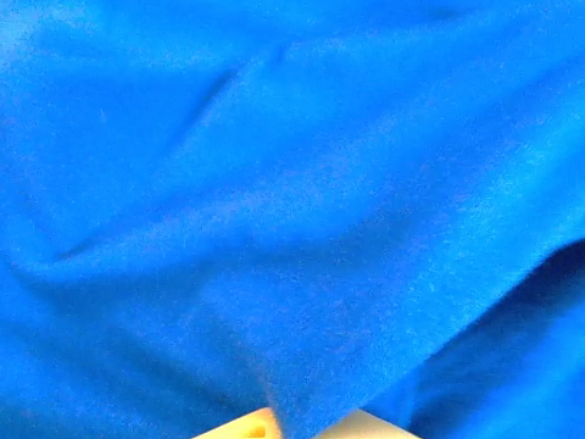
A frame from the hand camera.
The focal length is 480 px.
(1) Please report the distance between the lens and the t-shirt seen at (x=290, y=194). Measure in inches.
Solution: 6.7
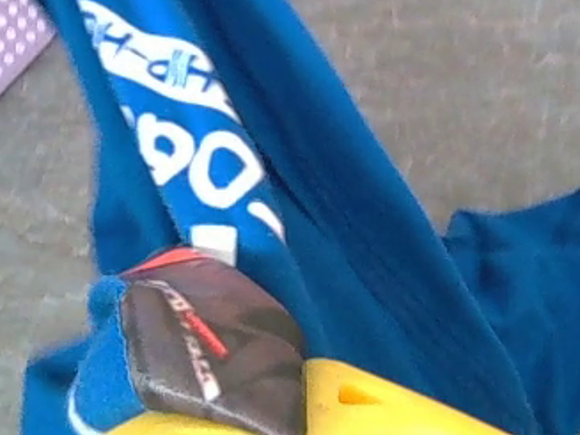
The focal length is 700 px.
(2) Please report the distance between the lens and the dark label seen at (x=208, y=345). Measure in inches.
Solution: 3.2
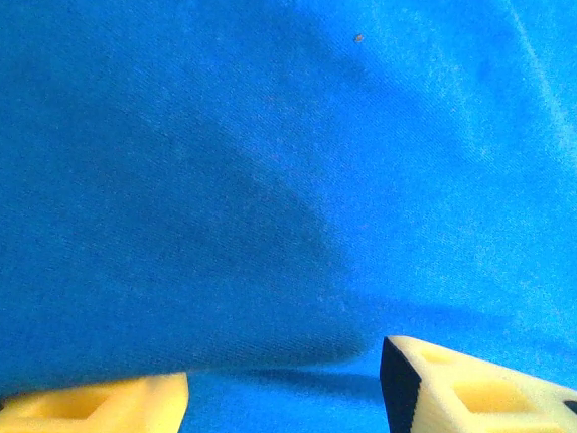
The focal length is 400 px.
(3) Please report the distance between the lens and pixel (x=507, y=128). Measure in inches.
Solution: 4.5
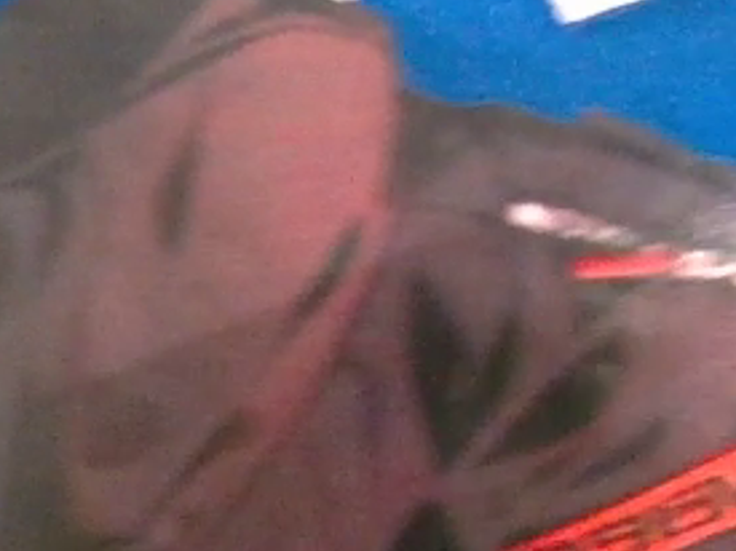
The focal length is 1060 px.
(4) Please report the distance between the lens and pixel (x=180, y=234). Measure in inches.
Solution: 3.7
